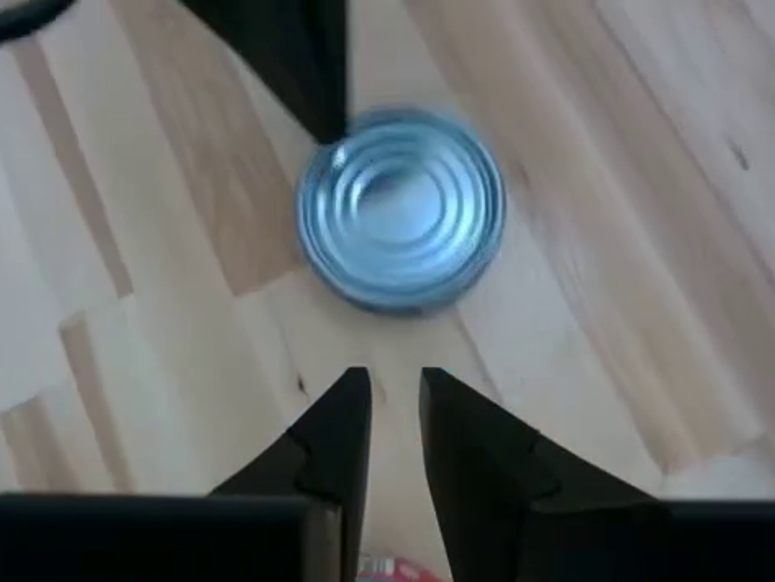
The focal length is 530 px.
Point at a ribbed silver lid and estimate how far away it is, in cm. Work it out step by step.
Location: (400, 189)
Opposite edges: (327, 280), (479, 143)
Size in pixels = sqrt((479 - 327)**2 + (280 - 143)**2) = 205 px
Actual size ~ 9.0 cm
Distance from the camera = focal length * actual size / size in pixels = 530 * 9.0 / 205 = 23.3 cm
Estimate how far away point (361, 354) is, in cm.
23.8
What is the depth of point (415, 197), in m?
0.236
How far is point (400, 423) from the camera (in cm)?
23.2
